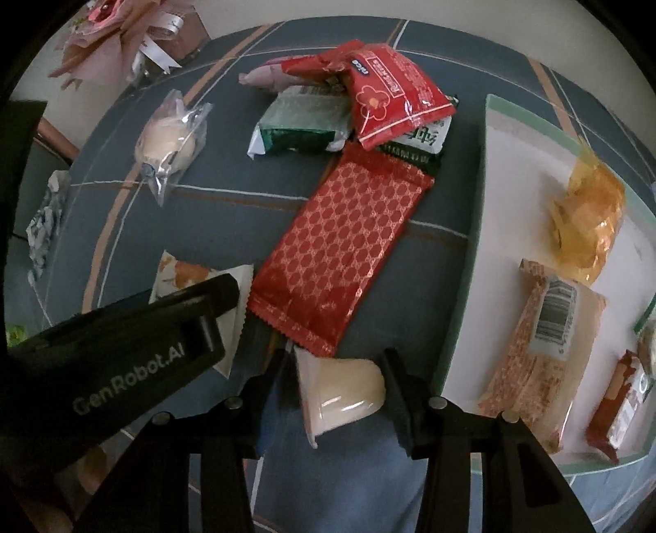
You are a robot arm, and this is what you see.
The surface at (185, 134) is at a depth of 0.143 m.
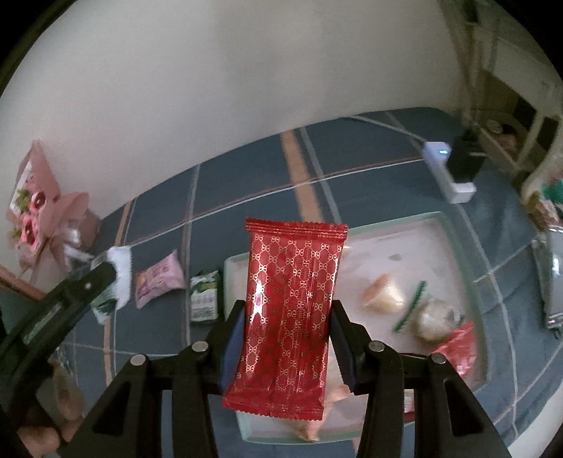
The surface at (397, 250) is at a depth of 0.255 m.
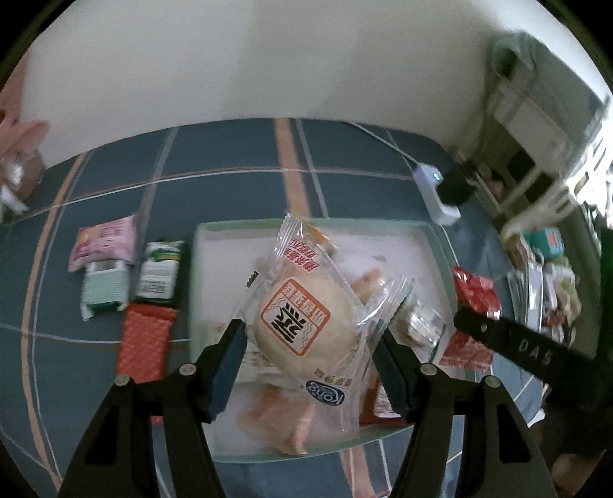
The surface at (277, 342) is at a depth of 0.104 m.
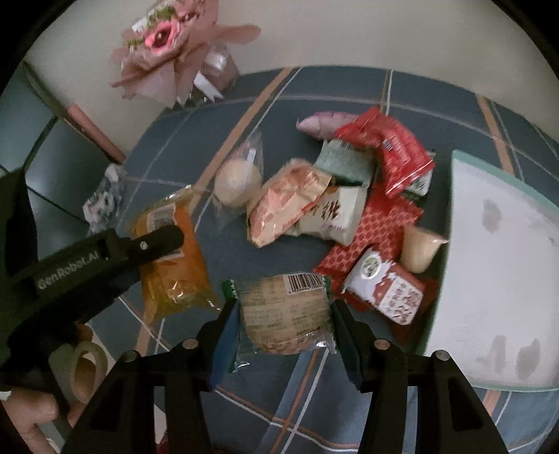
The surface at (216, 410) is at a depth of 0.166 m.
